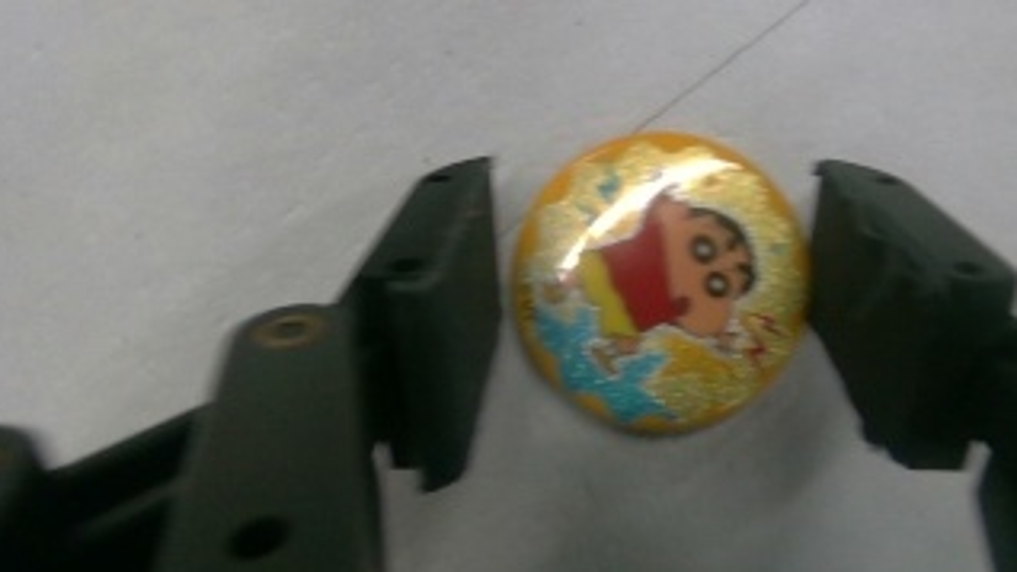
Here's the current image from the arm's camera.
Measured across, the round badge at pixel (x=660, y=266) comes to 43 mm.
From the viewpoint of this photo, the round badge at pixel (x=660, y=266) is 101 mm away.
